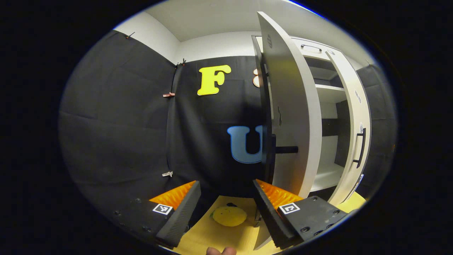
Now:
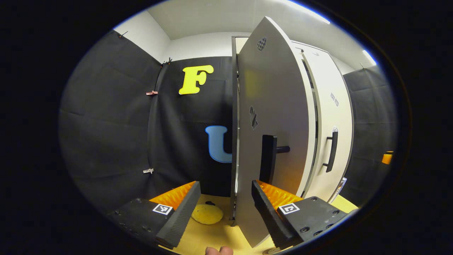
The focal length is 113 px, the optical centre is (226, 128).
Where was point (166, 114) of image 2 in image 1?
[185, 116]
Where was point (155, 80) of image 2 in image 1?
[171, 82]
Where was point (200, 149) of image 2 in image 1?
[222, 151]
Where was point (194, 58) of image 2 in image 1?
[209, 59]
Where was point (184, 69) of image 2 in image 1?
[200, 70]
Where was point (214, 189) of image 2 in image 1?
[236, 191]
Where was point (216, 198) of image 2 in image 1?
[238, 199]
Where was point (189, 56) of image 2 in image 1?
[203, 56]
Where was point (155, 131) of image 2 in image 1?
[174, 133]
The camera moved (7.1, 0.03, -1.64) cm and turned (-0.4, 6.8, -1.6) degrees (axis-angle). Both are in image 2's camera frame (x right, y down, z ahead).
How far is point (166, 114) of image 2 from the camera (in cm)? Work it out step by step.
Match in image 1: (185, 116)
Lens distortion: too large to triangulate
Depth ≈ 84.5 cm
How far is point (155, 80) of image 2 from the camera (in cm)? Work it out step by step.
Match in image 1: (171, 82)
Lens distortion: too large to triangulate
Depth ≈ 84.3 cm
